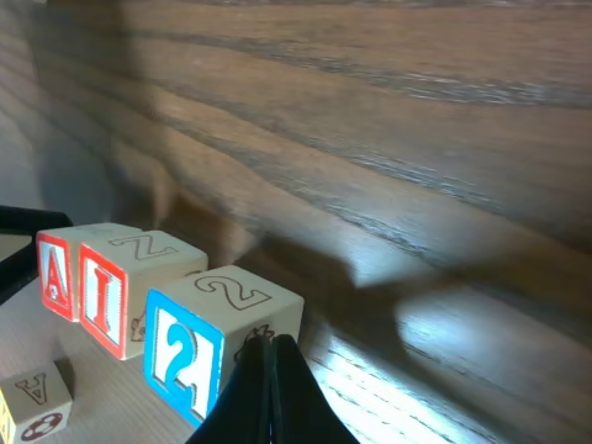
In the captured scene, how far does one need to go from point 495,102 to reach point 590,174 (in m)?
0.020

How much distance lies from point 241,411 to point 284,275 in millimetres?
52

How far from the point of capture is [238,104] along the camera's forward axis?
0.115 m

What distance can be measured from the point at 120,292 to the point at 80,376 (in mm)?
134

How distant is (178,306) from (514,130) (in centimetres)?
7.9

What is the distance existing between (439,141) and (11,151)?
0.256 metres

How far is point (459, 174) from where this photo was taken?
0.082 metres

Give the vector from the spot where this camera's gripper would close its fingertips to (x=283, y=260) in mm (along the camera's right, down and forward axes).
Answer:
(4, -24, 17)

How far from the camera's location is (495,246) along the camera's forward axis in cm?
8.0

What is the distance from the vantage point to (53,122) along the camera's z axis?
19.2cm

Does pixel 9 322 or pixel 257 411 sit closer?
pixel 257 411

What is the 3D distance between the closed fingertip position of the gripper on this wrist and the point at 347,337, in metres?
0.022

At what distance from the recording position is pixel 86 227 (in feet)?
0.476

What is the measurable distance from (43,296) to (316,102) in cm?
12.8

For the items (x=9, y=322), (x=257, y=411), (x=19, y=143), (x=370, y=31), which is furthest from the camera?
(x=9, y=322)

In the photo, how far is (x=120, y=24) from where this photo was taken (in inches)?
5.80

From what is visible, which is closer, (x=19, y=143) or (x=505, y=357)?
(x=505, y=357)

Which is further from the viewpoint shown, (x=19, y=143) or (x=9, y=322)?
(x=9, y=322)

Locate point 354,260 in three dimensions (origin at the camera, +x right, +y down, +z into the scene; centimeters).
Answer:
(1.4, 0.9, 9.9)

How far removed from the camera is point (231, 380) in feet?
0.239

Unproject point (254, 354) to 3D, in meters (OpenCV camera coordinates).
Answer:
(-0.009, 0.027, 0.082)

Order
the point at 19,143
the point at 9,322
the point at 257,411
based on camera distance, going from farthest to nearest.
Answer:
1. the point at 9,322
2. the point at 19,143
3. the point at 257,411

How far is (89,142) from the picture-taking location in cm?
17.2

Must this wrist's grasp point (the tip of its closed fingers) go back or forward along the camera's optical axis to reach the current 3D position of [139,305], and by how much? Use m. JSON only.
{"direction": "forward", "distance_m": 0.017}

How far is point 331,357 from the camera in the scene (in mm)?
106

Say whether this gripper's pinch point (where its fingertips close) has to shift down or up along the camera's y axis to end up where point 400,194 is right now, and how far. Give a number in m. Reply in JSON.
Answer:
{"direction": "up", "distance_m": 0.040}

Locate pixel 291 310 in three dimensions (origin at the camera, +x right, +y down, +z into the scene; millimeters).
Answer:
(-1, 23, 103)
